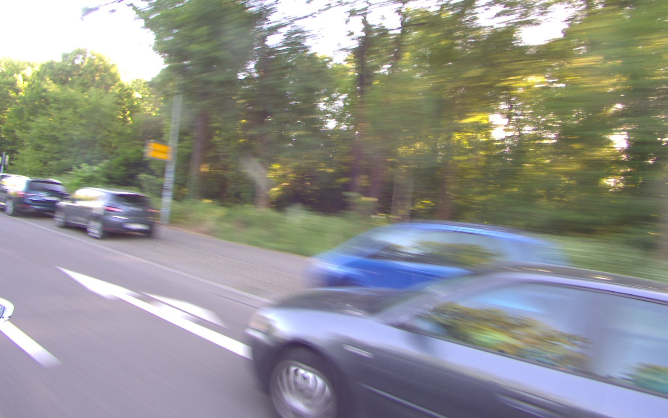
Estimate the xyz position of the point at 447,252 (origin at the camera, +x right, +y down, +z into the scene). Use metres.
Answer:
(1.57, 0.45, 4.80)

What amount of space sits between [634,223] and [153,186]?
21.1 m

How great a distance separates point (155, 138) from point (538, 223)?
35.6 meters

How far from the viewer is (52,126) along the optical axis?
1039 inches

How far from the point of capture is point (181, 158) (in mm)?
19222

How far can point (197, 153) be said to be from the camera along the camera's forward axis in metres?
18.3

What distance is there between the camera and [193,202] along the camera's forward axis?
17.7 metres

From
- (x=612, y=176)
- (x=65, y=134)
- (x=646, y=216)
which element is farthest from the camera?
(x=65, y=134)

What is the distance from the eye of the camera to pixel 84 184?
19586 millimetres

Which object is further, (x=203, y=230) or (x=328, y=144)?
(x=328, y=144)

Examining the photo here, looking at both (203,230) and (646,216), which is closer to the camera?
(646,216)

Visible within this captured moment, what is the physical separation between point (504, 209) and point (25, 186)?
17421 mm

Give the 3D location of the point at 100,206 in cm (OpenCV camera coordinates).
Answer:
(-680, -33, 993)

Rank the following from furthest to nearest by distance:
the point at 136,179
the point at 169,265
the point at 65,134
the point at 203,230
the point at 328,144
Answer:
the point at 65,134 → the point at 136,179 → the point at 328,144 → the point at 203,230 → the point at 169,265

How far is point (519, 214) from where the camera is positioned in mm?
11502

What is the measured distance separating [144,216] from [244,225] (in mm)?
4581

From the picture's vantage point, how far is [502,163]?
1258 cm

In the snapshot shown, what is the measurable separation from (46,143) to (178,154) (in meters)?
15.6

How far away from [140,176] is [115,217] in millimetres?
12981

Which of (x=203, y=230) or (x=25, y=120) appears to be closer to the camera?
(x=203, y=230)

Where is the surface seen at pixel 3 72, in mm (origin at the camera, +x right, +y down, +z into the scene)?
(-48527, -20406, 50137)

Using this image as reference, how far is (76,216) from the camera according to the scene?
35.1 ft

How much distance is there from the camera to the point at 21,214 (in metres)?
14.1
